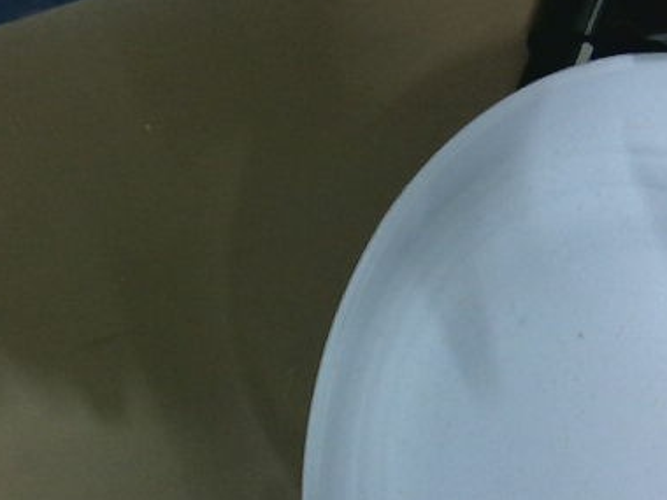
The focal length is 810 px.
How far off is the spot at pixel 301,260 from whoever took this picture, in cm? Digits only.
Answer:
21.3
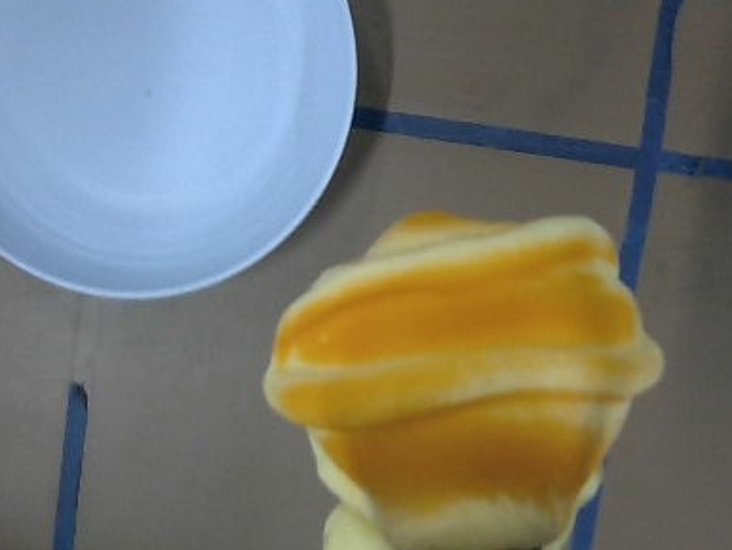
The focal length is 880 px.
How far off is the spot at pixel 219,242 from whoever took this picture, in cm? Digits only.
Answer:
40.2
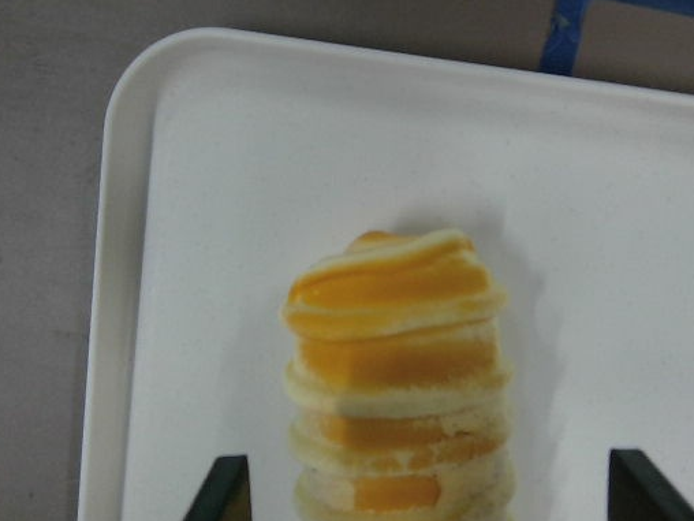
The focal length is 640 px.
How far off is the spot at pixel 655,272 from whoever took this picture, in cm? Digits only.
Answer:
19.0
